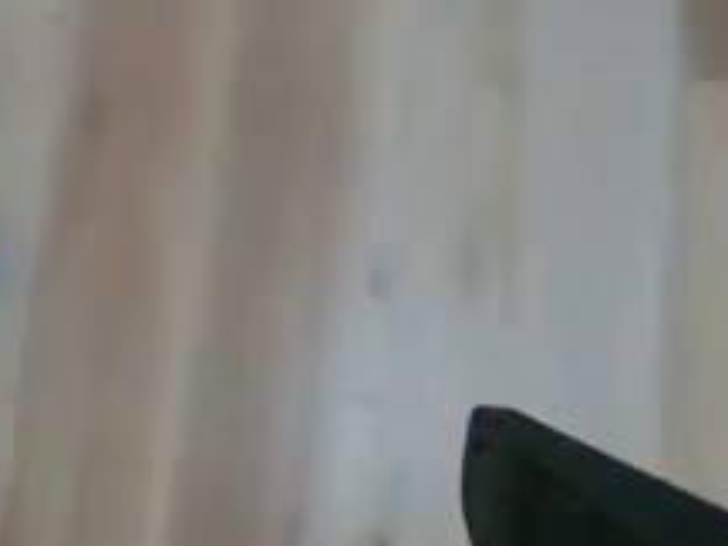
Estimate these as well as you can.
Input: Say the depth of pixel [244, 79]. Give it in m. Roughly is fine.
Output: 0.32 meters
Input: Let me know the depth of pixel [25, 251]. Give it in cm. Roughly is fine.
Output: 29 centimeters
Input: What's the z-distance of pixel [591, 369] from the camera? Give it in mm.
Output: 323 millimeters
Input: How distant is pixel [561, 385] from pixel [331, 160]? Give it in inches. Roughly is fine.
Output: 3 inches
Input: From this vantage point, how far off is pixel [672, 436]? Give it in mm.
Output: 325 millimeters
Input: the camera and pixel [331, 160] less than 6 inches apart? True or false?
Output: False
